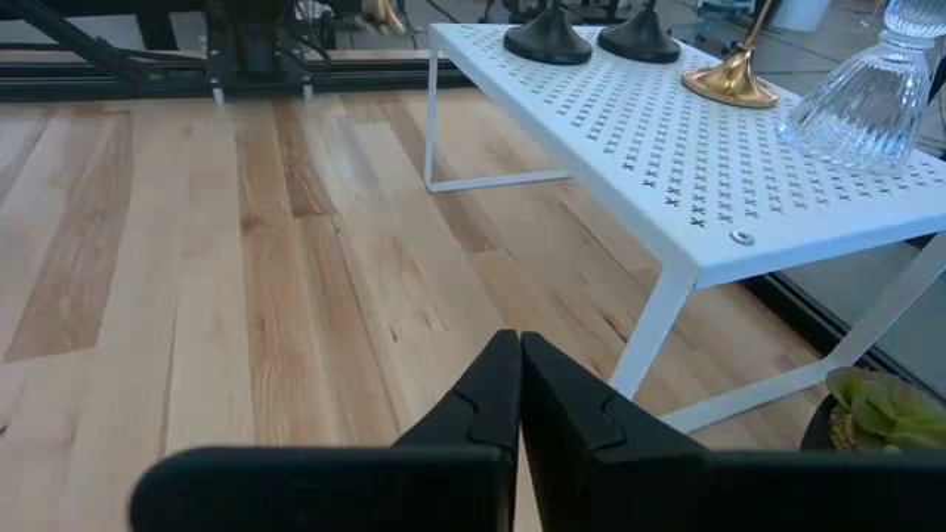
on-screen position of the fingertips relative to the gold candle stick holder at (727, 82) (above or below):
below
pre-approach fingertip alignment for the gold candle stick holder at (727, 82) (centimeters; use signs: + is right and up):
16.1, 6.0
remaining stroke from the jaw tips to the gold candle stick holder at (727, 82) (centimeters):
25.3
